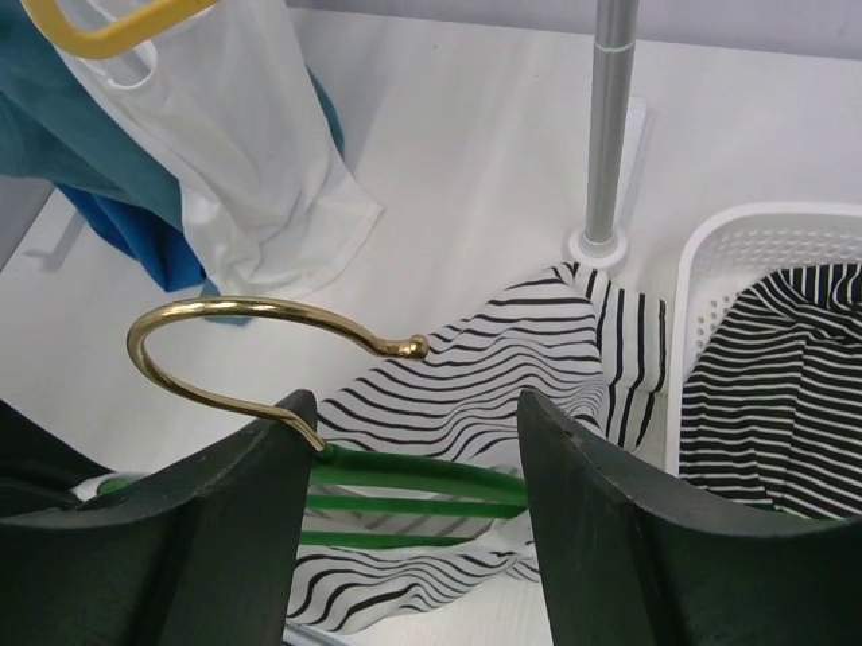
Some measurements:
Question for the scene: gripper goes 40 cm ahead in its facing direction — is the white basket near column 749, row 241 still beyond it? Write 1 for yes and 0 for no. 0
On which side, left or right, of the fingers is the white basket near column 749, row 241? right
